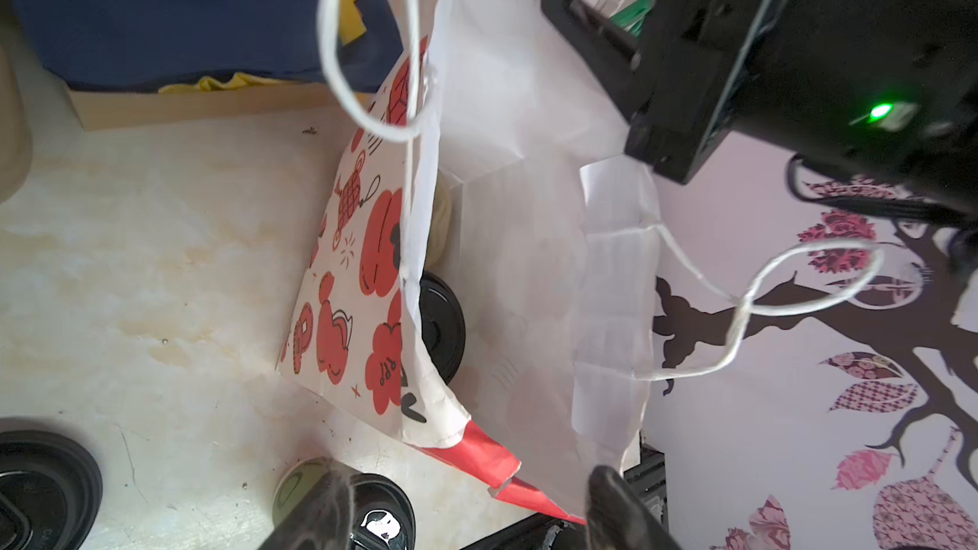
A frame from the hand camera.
Along where the gripper points, the separation between its tips and the round black sip lid located at x=29, y=470 is 9.5 cm.
The lateral offset of the round black sip lid located at x=29, y=470 from the gripper fingertips is 25.2 cm to the left.
